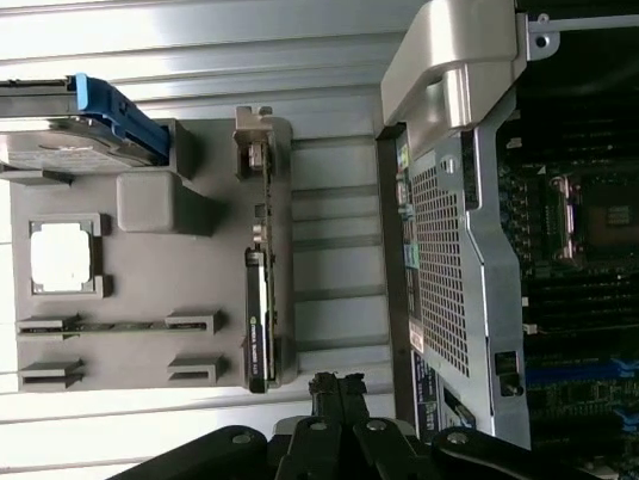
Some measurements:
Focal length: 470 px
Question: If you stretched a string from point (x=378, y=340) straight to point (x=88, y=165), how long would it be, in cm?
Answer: roughly 24.7 cm

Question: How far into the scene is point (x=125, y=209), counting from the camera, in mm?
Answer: roughly 223 mm

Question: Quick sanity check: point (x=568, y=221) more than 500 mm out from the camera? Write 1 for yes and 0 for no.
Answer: 0

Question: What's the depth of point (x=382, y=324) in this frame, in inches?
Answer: roughly 14.6 in

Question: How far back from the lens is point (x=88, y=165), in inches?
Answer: roughly 12.2 in

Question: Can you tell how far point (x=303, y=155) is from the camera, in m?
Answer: roughly 0.372 m

